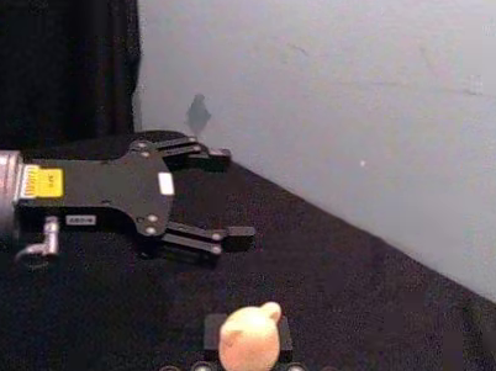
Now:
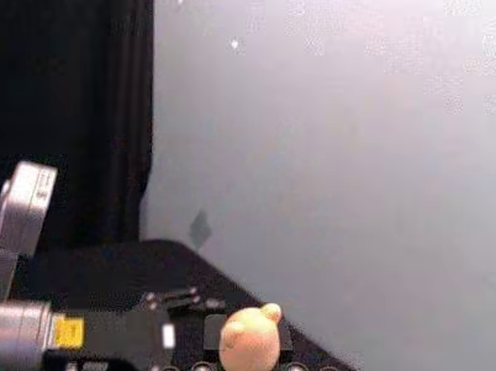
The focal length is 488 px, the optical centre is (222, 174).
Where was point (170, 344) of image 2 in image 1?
[169, 192]
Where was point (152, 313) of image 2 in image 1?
[145, 162]
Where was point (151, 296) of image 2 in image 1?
[142, 145]
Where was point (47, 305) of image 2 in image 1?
[15, 153]
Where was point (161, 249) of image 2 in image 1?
[156, 138]
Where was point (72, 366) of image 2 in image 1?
[52, 220]
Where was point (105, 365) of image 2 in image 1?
[92, 218]
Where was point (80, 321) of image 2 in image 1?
[59, 170]
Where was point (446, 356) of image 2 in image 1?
[478, 208]
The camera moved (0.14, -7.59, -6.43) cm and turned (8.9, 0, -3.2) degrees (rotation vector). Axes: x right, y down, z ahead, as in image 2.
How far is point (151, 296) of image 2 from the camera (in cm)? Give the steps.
Match in image 1: (142, 145)
Lens distortion: small
Without the rotation = (142, 145) rotated by (-8.9, 0, 3.2) degrees = (141, 216)
Disparity in y = 216 - 296 = -80 px
Pixels from centre = 216 - 174 = 42 px
Depth = (focal length × move down - pixels from centre × move ahead) / disparity = (488 × (-7.59) - 42 × (-6.43)) / (-80) = (-3703.92 - (-270.06)) / (-80) = -3433.86 / (-80) = 42.9 cm
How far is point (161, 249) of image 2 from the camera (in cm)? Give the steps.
Match in image 1: (156, 138)
Lens distortion: small
Without the rotation = (156, 138) rotated by (-8.9, 0, 3.2) degrees = (156, 210)
Disparity in y = 210 - 249 = -39 px
Pixels from centre = 210 - 174 = 36 px
Depth = (focal length × move down - pixels from centre × move ahead) / disparity = (488 × (-7.59) - 36 × (-6.43)) / (-39) = (-3703.92 - (-231.48)) / (-39) = -3472.44 / (-39) = 89.0 cm
